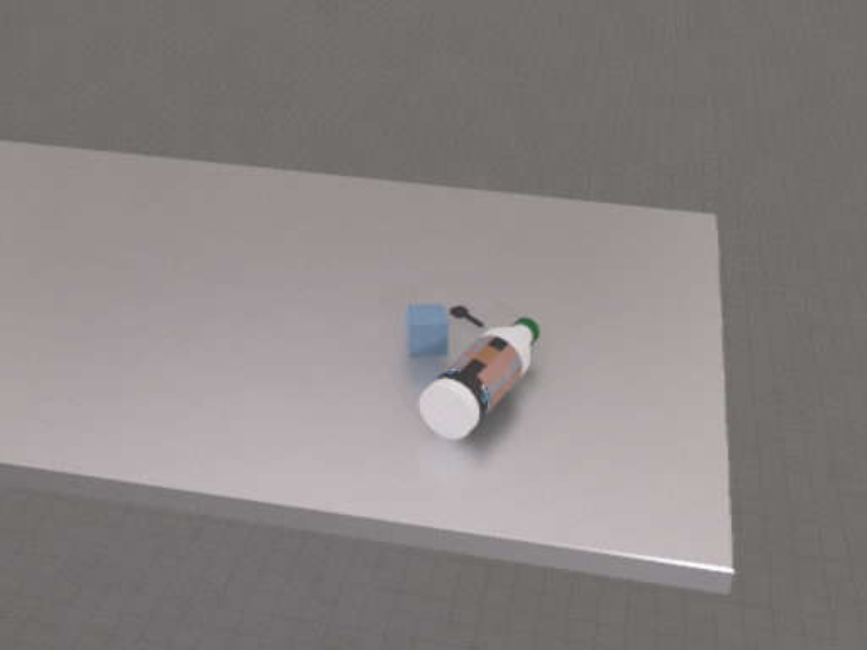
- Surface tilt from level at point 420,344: 90°
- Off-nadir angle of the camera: 58°
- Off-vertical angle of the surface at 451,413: 0°
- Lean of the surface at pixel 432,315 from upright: 88°
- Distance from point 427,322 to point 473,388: 0.146 meters
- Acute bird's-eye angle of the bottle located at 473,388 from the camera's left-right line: 60°
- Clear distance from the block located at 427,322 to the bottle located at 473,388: 0.040 meters
